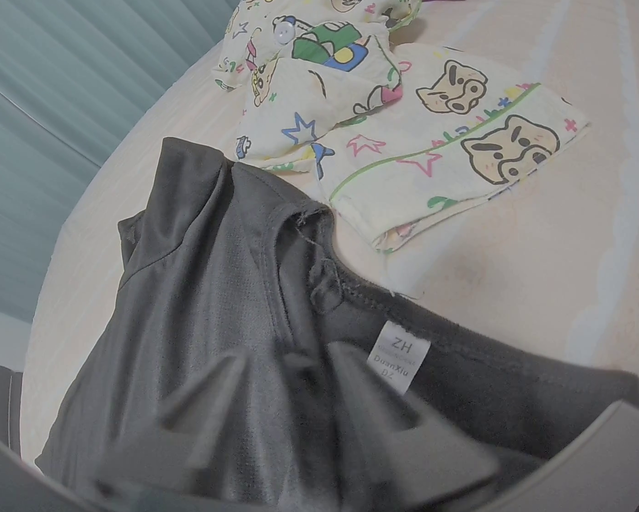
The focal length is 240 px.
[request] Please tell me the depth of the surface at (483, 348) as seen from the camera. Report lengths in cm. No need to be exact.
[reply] 8 cm
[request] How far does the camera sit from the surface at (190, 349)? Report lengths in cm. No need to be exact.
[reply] 13 cm
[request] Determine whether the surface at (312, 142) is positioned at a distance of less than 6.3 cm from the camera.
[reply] no
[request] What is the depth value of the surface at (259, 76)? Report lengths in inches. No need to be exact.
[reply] 6 in
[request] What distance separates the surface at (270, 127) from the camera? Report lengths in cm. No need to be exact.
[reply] 14 cm
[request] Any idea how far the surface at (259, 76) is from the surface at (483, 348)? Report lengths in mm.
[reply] 212 mm
